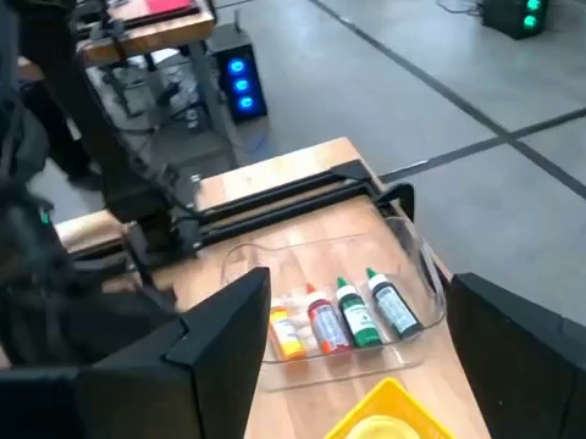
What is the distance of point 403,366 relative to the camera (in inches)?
18.81

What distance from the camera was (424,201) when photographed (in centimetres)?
187.3

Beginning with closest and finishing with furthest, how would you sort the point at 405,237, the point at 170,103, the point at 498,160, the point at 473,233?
the point at 405,237 < the point at 473,233 < the point at 498,160 < the point at 170,103

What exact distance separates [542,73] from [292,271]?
108.42 inches

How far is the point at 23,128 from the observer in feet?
0.914

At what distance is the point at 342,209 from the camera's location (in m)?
0.702

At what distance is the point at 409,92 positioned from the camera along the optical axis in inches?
103.60

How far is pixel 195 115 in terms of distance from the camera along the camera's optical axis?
7.949 ft

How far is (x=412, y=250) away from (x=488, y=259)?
1161mm

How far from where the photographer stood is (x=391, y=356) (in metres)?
0.489

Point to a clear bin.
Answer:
(338, 310)

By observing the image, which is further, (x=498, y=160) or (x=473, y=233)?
(x=498, y=160)

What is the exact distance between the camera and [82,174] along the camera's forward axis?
2559 millimetres

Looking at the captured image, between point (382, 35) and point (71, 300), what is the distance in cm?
362.7

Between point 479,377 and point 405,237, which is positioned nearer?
point 479,377

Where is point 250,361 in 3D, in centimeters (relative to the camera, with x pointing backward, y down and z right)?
(-8.9, 3.1, -0.9)

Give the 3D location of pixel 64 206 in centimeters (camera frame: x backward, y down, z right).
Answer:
(-235.2, -7.3, -129.6)

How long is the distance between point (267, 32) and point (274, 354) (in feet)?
12.754
